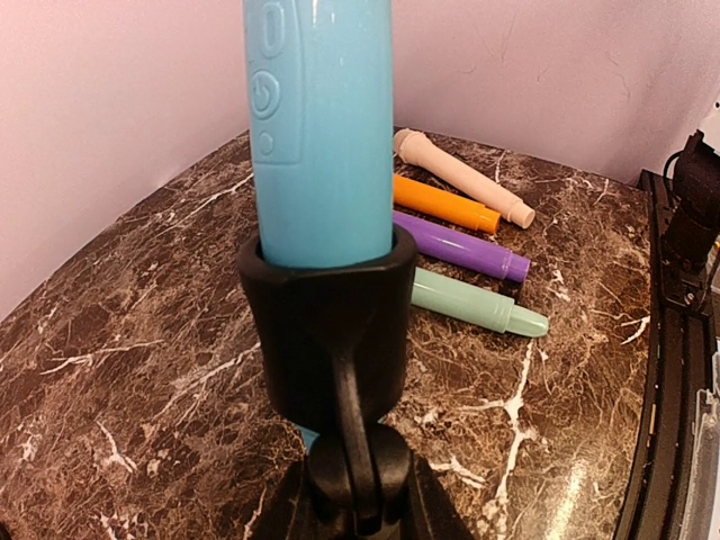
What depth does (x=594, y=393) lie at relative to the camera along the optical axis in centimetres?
26.3

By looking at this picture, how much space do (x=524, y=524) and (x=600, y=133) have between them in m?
0.58

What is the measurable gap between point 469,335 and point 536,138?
44.0 centimetres

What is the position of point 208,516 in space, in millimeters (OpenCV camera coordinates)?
(-103, 177, 227)

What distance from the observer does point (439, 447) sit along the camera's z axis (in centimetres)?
25.5

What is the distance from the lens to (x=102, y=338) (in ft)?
1.17

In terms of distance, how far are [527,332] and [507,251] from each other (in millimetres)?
86

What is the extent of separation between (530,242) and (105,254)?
21.59 inches

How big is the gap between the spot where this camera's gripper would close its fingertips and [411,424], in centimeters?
19.3

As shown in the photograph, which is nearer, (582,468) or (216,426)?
(582,468)

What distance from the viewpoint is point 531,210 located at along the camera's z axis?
0.40m

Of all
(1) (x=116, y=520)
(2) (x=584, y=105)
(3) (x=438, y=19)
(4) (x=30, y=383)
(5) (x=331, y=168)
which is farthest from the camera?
(3) (x=438, y=19)

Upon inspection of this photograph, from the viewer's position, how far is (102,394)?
1.007 feet

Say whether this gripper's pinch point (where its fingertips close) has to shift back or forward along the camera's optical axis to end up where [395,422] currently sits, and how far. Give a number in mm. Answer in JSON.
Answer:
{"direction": "forward", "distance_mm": 181}

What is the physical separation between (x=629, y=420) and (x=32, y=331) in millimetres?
648

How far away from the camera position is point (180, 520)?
0.23 m

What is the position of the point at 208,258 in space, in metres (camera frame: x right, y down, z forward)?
(-0.167, -0.016, 0.434)

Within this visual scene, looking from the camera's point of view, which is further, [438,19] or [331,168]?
[438,19]

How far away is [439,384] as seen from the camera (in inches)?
11.55

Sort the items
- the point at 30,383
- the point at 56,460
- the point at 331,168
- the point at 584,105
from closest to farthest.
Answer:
1. the point at 331,168
2. the point at 56,460
3. the point at 30,383
4. the point at 584,105

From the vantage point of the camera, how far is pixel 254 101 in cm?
7.5

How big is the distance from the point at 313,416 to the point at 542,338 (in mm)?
286

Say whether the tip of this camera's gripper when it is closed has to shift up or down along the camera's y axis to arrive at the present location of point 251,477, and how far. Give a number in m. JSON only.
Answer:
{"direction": "down", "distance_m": 0.097}

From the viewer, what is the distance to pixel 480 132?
63.4 centimetres

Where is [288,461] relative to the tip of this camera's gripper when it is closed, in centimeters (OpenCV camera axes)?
(-4.8, 8.6, 16.5)

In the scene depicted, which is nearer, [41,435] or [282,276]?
[282,276]

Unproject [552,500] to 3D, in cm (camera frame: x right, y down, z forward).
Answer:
(14.1, 15.9, 21.1)
